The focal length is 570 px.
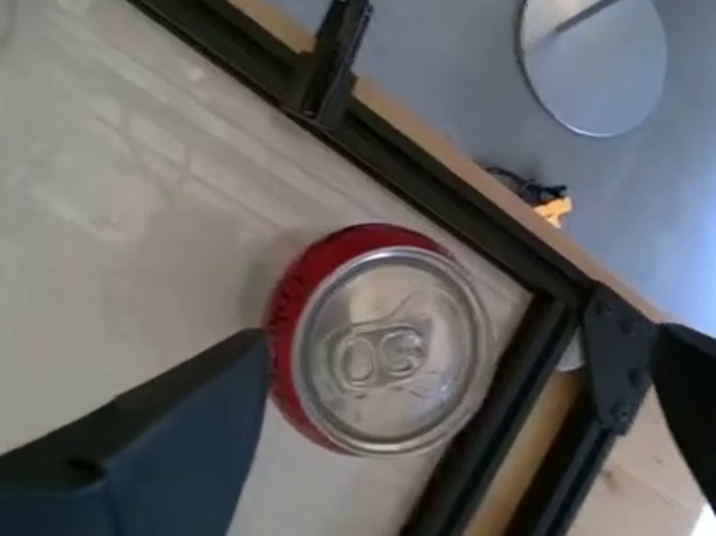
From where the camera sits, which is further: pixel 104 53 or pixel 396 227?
pixel 104 53

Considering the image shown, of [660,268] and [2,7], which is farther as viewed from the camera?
[660,268]

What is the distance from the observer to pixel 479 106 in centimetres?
119.5

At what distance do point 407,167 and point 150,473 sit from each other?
0.227m

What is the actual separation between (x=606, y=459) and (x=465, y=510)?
0.293 feet

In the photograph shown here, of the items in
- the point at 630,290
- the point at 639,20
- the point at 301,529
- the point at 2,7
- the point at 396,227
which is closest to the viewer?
the point at 396,227

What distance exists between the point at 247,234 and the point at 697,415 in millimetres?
213

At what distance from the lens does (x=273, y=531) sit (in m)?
0.275

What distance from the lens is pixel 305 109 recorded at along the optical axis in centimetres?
25.5

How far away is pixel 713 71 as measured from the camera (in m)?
1.478

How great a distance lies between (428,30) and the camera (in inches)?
45.31

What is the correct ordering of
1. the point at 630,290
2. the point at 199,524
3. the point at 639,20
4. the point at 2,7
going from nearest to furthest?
1. the point at 199,524
2. the point at 2,7
3. the point at 630,290
4. the point at 639,20

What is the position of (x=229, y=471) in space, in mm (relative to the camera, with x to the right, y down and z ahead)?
(-19, 31, 89)

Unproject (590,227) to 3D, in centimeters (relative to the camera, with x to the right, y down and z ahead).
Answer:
(58.6, -10.2, 137.3)

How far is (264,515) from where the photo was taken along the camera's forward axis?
0.899 feet

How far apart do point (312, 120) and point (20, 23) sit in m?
0.122

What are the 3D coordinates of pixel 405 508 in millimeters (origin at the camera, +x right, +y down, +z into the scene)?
(25, 126, 294)

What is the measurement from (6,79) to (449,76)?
1040mm

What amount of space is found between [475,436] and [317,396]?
0.173 m

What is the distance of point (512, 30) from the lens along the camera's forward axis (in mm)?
1212

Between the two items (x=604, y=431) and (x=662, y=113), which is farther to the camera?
(x=662, y=113)

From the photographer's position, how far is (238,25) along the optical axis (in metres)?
0.253

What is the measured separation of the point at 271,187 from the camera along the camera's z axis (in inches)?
10.64
